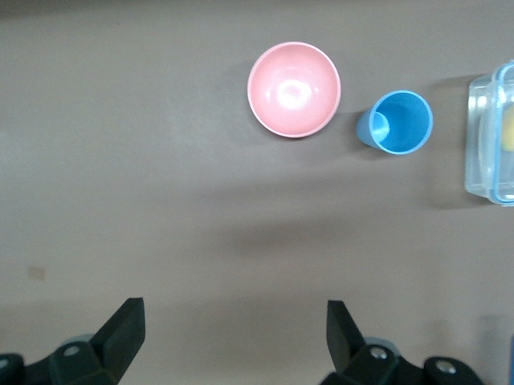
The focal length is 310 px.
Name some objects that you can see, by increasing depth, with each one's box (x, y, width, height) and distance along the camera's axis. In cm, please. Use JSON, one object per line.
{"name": "clear plastic container", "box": [465, 61, 49, 145], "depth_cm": 44.5}
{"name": "blue plastic cup", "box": [357, 90, 76, 65], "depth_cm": 46.8}
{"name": "pink bowl", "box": [247, 42, 94, 96], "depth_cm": 49.0}

